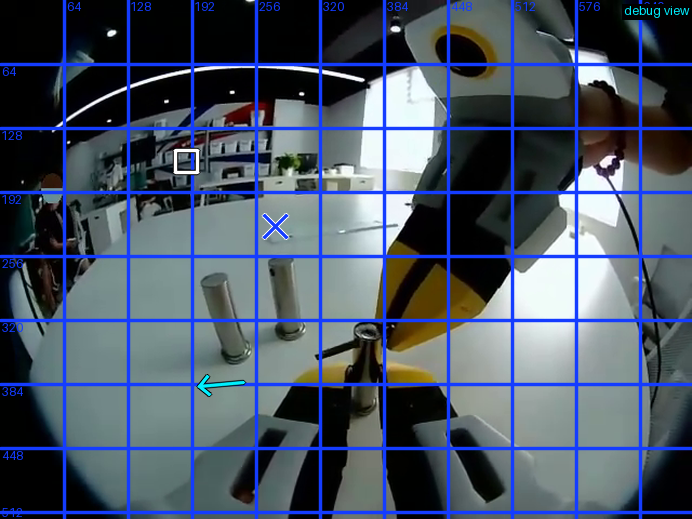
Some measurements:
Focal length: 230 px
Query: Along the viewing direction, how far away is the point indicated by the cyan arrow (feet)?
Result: 0.4 ft.
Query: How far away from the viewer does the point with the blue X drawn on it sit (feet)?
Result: 1.5 ft.
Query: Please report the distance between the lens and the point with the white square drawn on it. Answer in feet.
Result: 11.6 ft.
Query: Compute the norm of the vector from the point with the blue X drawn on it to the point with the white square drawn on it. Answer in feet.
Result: 17.0 ft.
